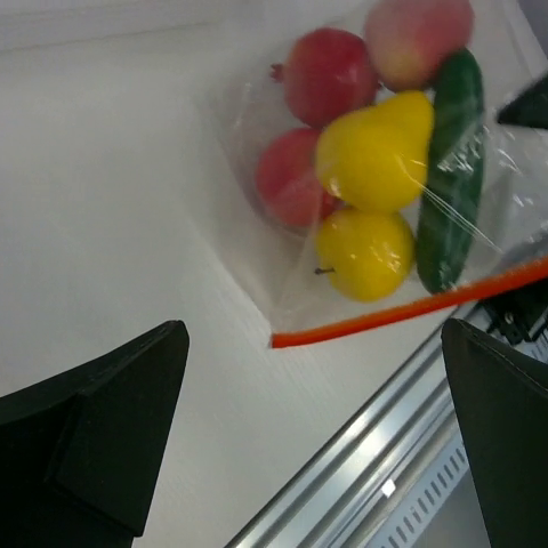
Prompt: To grab the dark green cucumber, should the gripper move toward the left or right side of the image?
Response: Right

Prompt: Viewed in portrait after a clockwise quarter-turn, does the dark green cucumber lie toward the top or bottom?
Response: Bottom

